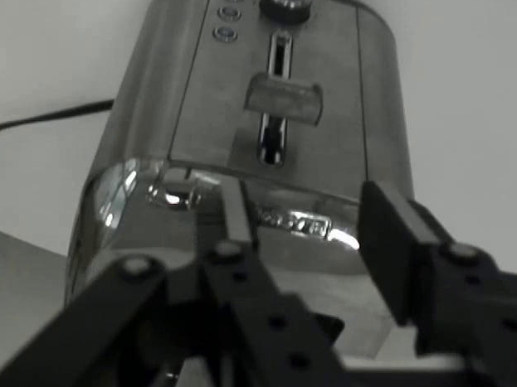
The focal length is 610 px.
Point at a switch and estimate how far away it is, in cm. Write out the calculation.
Position in the image: (285, 99)
Endpoints: (247, 89), (323, 107)
Span in the image = √((323 - 247)² + (107 - 89)²) = 78 px
True span ≈ 3.1 cm
Distance from the camera = focal length · true span / span in the image = 610 · 3.1 / 78 = 24.2 cm
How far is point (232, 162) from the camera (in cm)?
23.8
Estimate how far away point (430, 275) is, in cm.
12.3
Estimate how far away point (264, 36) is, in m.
0.299
